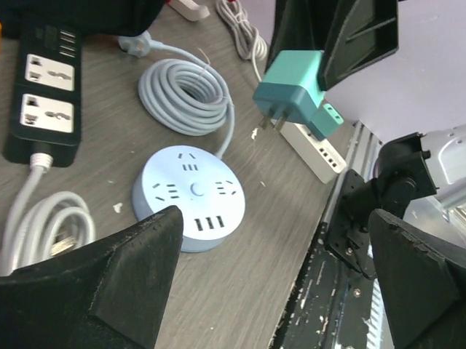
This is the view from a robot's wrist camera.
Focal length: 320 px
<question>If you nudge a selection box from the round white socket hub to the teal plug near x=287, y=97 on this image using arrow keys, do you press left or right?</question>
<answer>Right.</answer>
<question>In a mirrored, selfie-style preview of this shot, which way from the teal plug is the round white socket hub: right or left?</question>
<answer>Right.</answer>
